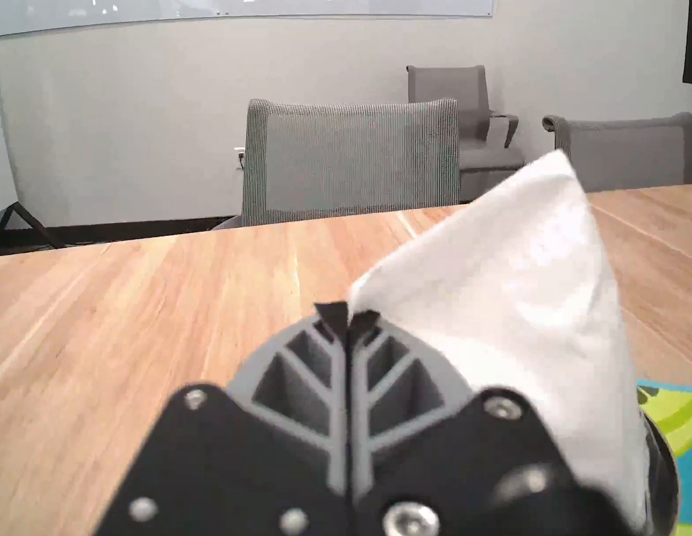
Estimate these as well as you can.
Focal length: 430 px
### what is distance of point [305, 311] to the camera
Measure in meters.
0.46

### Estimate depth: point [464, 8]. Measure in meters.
2.07

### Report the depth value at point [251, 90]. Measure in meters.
2.13

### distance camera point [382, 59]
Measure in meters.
2.14

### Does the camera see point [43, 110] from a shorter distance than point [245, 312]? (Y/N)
N.

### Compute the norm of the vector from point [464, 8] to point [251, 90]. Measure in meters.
1.23

